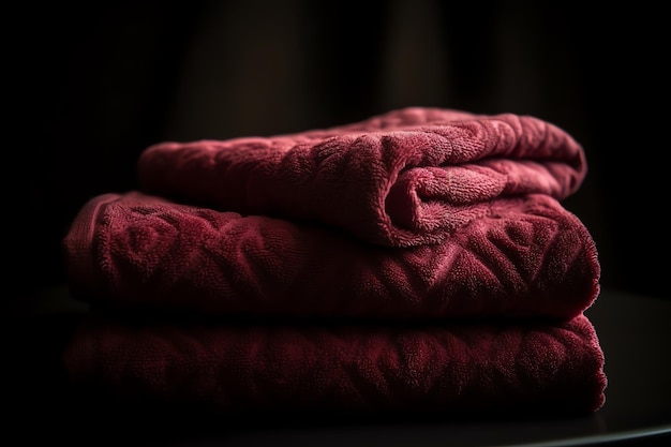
Please verify whether the lens is less than 100 cm from the bottom towel @ x=343, y=364.
Answer:
Yes
How far does the spot at x=522, y=374 lie from the point of view of this shot?
Answer:
The spot at x=522, y=374 sits about 58.0 cm away.
Give me the range from the camera to the plush fabric @ x=346, y=270.
Answer:
It's about 57.2 cm away.
what is distance of the spot at x=451, y=377 to the camera
Answer:
About 57.5 cm.
How far off is the spot at x=237, y=244 from whoever took this picture?
Answer:
I'd estimate 57.8 cm.
What distance separates the plush fabric @ x=346, y=270 from the spot at x=522, y=374?
Answer:
approx 13.1 cm
what is distance of the spot at x=136, y=380 to the camera
Answer:
Roughly 56.5 cm from the viewpoint.
how far the spot at x=237, y=244 from the bottom towel @ x=343, y=364
Answer:
The distance is about 10.2 cm.
